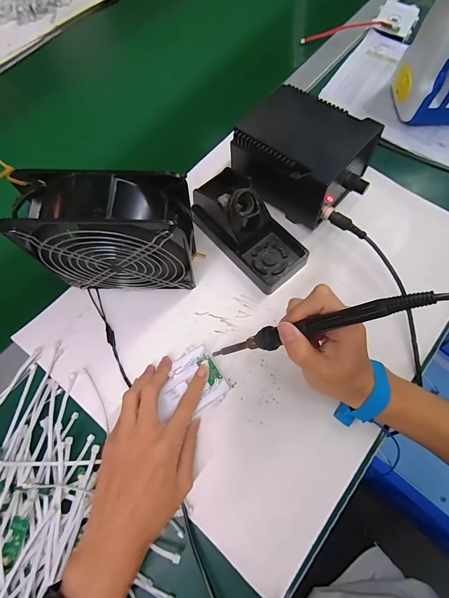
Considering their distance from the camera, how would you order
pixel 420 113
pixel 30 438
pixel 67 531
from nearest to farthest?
pixel 67 531
pixel 30 438
pixel 420 113

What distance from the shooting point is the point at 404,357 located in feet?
1.125

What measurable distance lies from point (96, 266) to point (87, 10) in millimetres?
576

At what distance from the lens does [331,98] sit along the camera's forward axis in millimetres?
447

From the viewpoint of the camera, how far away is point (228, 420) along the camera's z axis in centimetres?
32.5

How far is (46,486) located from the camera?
0.285 m

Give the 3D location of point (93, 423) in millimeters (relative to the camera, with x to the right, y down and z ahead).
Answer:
(-143, 136, 326)

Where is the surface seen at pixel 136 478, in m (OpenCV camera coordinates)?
(-0.075, 0.152, 0.252)

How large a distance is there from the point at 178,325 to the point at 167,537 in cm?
21.0

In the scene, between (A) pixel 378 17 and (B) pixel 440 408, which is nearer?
(B) pixel 440 408

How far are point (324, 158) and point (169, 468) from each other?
35.2 centimetres

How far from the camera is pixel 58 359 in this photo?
1.123ft

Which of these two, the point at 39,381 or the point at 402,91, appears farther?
the point at 402,91

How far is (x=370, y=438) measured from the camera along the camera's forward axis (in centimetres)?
31.2

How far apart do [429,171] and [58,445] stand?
1.862ft

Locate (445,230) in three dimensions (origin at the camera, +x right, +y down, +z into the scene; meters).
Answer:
(0.298, -0.093, 0.402)

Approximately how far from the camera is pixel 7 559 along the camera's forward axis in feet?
0.870

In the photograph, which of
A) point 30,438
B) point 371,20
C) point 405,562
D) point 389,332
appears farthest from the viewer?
point 405,562

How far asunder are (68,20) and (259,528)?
0.834 metres

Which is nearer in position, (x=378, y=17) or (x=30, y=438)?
(x=30, y=438)

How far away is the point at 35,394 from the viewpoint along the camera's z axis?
33.0 centimetres

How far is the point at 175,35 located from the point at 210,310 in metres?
0.654

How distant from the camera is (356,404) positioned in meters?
0.289
